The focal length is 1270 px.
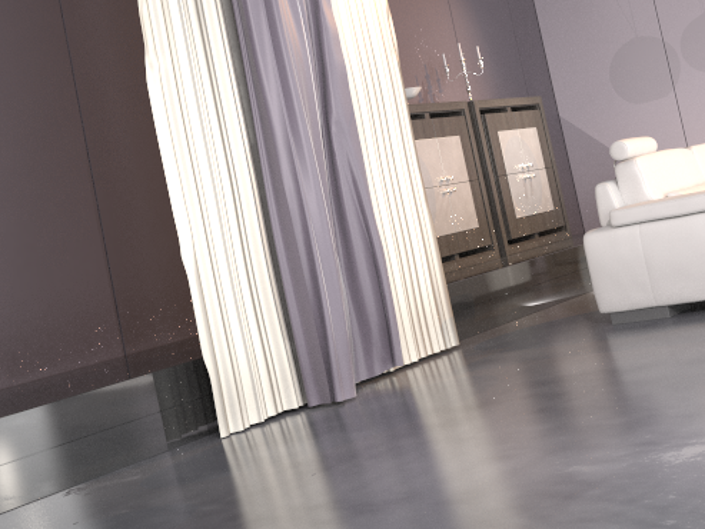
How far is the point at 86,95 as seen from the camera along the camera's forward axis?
20.2 feet

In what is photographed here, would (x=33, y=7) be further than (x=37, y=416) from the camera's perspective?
Yes

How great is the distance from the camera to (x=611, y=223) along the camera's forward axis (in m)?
6.04

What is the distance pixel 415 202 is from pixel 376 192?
12.9 inches

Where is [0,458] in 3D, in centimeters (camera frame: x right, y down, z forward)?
(-116, 64, 422)

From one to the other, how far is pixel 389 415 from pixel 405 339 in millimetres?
1372

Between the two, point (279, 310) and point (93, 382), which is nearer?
point (93, 382)

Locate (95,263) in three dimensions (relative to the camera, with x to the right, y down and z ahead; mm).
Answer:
(-1238, -3, 6063)

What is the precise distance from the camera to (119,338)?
613cm

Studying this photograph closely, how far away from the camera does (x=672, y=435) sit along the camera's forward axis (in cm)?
341

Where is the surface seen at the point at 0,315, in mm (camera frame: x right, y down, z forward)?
(-1550, 224, 5557)

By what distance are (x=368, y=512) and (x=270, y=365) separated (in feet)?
6.77

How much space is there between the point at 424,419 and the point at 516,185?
15.4 feet

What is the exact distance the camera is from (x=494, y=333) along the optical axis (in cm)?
678

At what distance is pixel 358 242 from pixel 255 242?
59cm

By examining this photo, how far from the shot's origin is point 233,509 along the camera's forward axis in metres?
3.54

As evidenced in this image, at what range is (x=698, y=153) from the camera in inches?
272

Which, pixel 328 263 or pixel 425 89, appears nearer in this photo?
pixel 328 263

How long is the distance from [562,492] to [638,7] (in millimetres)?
7775

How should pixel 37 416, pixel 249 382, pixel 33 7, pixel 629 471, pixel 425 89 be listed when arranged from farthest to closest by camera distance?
pixel 425 89 → pixel 33 7 → pixel 249 382 → pixel 37 416 → pixel 629 471

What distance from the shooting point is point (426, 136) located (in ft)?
26.2

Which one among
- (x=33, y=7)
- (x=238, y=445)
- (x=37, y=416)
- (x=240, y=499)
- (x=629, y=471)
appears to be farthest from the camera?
(x=33, y=7)

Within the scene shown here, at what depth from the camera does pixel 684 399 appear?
12.7 ft
